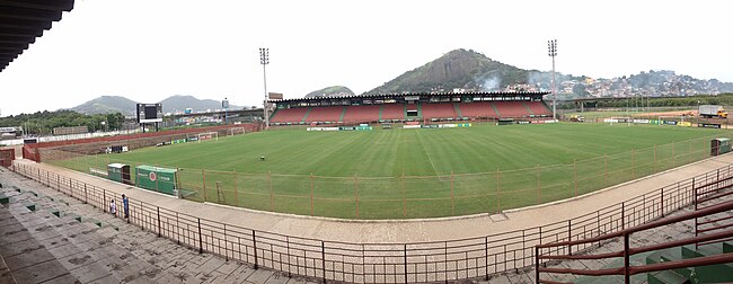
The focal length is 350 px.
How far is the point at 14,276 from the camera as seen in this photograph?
6.07 metres

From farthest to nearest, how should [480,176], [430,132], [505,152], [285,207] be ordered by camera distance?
[430,132] > [505,152] > [480,176] > [285,207]

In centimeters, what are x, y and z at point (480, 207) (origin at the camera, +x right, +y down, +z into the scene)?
(515, 297, 1581)

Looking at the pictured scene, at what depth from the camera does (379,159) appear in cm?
2925

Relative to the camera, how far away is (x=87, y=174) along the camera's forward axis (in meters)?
29.2

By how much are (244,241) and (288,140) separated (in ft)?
129

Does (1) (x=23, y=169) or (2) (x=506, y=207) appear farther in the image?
(1) (x=23, y=169)

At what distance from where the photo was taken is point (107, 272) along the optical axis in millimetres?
6887

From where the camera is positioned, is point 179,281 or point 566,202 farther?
point 566,202

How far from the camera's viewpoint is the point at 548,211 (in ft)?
48.0

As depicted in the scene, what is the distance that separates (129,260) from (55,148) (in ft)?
163

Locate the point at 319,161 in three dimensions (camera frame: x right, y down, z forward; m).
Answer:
(-3.86, 1.63, 28.97)

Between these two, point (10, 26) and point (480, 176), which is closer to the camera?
point (10, 26)

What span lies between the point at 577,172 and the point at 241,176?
21433 mm

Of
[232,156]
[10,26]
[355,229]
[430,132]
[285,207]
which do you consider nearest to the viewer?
[10,26]

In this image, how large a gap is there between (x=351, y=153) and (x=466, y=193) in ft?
53.9

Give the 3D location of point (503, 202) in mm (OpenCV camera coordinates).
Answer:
(6413, 2824, 16438)

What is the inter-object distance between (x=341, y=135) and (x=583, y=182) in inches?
1581

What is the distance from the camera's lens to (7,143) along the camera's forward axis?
61562 millimetres

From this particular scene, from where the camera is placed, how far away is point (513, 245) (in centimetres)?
1162

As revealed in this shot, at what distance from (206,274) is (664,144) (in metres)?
38.1

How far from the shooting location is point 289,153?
35.0 metres

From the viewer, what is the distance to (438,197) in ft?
57.2
